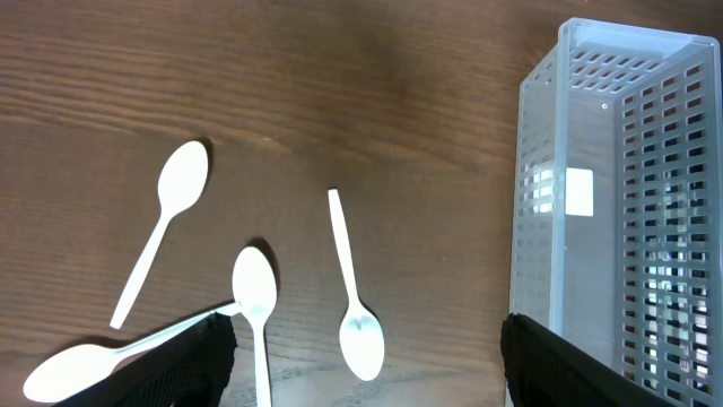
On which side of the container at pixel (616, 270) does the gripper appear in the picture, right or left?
Left.
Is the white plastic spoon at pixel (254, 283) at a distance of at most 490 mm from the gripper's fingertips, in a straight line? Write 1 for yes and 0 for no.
1
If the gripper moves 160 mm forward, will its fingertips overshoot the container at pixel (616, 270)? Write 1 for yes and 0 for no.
0
